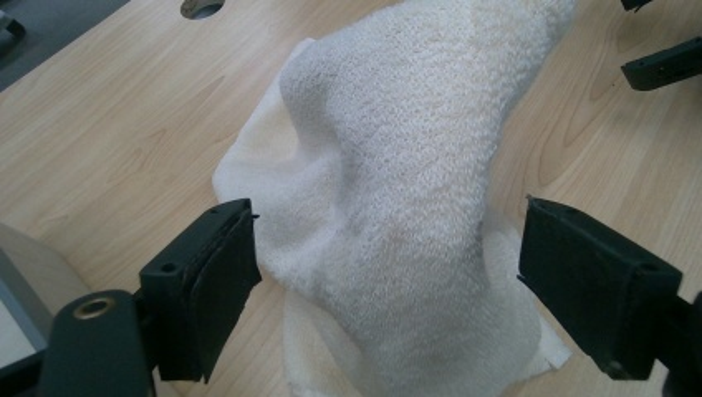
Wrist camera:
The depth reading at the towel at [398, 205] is 99 millimeters.
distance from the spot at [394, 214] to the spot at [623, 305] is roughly 53 millimeters
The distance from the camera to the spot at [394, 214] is 99 millimeters.
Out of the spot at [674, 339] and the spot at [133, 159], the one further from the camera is the spot at [133, 159].
